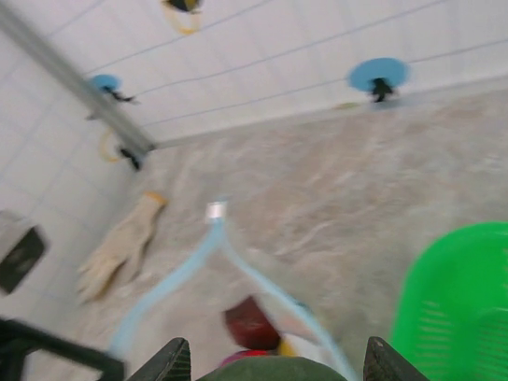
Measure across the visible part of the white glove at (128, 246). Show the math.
True size ≈ 23.4 cm
Edges: (83, 301), (166, 201)
Size in the image = √((166 - 83)² + (301 - 201)²) = 130 px
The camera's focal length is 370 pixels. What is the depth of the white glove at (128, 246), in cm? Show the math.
Distance from the camera = focal length × true size / size in the image = 370 × 23.4 / 130 = 66.6 cm
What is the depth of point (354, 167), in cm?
51.7
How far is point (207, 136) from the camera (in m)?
0.771
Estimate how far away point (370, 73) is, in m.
0.552
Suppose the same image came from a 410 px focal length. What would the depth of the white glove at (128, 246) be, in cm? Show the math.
Distance from the camera = focal length × true size / size in the image = 410 × 23.4 / 130 = 73.8 cm
